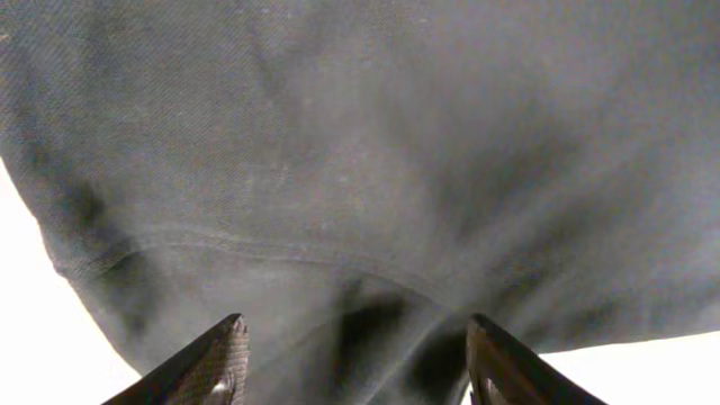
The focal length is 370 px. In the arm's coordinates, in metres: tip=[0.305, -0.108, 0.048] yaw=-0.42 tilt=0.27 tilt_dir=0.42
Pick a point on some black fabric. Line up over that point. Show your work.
Black fabric: at (356, 170)
Going straight down, the gripper lands at: (333, 246)
Offset right in the image ≈ 0.009 m
Offset up in the image ≈ 0.031 m
Image right, in the arm's axes = (cos(yaw), sin(yaw)) = (cos(-0.42), sin(-0.42)) = (0.913, -0.408)
Image up, in the arm's axes = (-sin(yaw), cos(yaw)) = (0.408, 0.913)
Move = offset right * image right + offset up * image up = 0.009 * (0.913, -0.408) + 0.031 * (0.408, 0.913) = (0.021, 0.025) m
New position = tip + move = (0.305, -0.108) + (0.021, 0.025) = (0.326, -0.083) m
Length of the move = sqrt(0.021^2 + 0.025^2) = 0.033 m
Lined up before moving (within 0.02 m)? 0.033 >= 0.02, so no
